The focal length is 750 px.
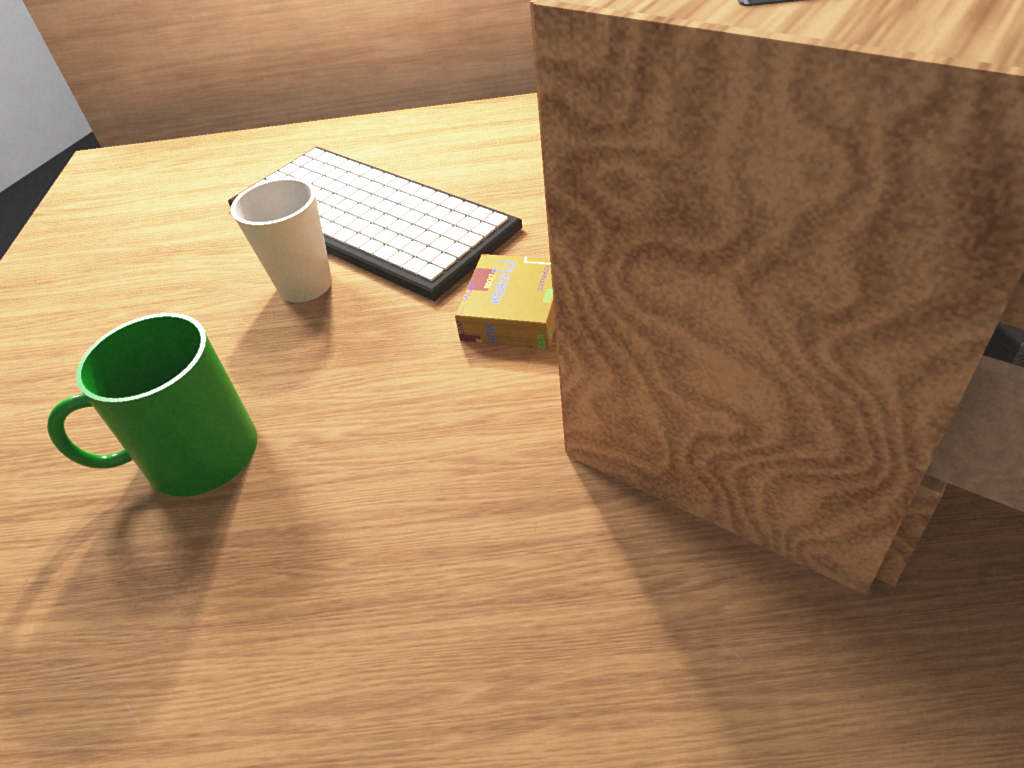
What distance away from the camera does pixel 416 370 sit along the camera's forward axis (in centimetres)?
61.2

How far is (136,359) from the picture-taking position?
543 millimetres

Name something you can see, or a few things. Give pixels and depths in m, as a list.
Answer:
- mug (168, 421): 0.492 m
- cup (286, 238): 0.633 m

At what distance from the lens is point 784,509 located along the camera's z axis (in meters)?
0.434

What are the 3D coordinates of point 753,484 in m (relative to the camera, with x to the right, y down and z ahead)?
(0.140, 0.058, 0.436)

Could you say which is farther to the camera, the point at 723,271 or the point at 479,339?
the point at 479,339

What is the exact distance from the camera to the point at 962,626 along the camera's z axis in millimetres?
423

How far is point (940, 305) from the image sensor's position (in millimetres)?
298

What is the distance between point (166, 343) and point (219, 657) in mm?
228

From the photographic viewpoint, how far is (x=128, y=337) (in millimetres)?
531

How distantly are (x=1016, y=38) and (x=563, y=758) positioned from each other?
1.225 feet

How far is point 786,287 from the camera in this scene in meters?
0.335

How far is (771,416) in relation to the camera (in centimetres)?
39.2

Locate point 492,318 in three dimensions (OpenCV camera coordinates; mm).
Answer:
(-16, -53, 604)

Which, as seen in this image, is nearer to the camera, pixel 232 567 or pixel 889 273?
pixel 889 273

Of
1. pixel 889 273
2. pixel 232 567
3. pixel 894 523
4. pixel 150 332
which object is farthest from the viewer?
pixel 150 332

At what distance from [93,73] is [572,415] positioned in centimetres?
85.6

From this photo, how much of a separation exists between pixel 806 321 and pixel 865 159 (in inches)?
3.27
